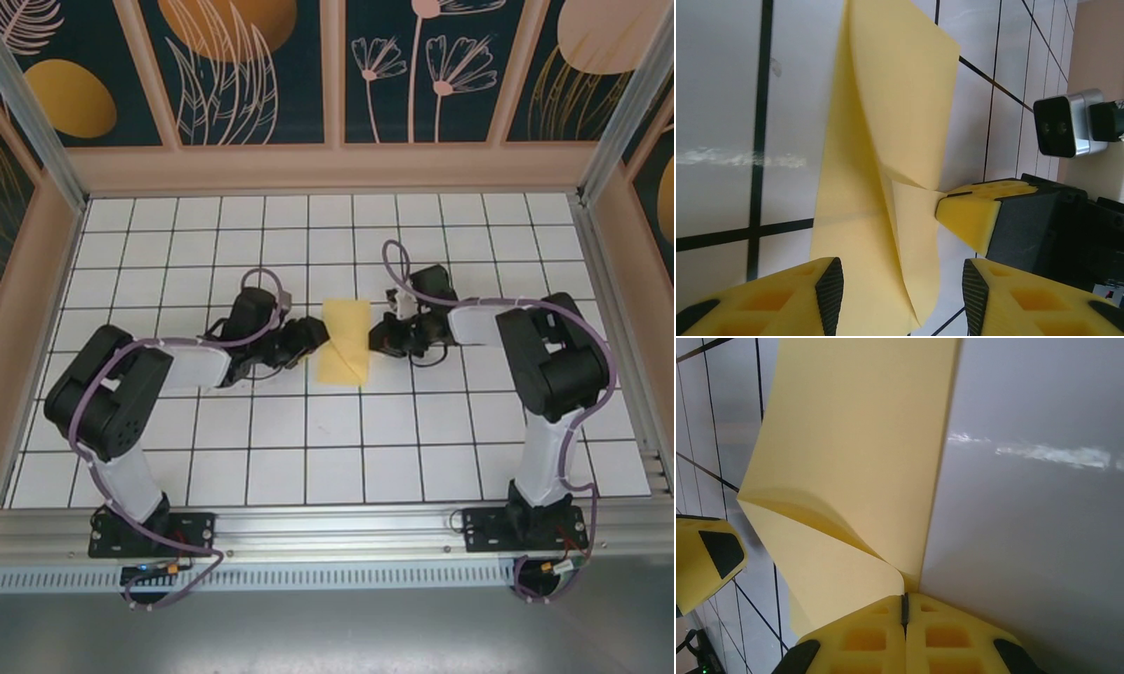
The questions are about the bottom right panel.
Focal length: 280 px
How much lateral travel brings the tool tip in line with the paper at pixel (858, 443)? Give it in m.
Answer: Left: 0.017 m.
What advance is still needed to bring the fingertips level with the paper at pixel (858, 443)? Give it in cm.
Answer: 3.1 cm.
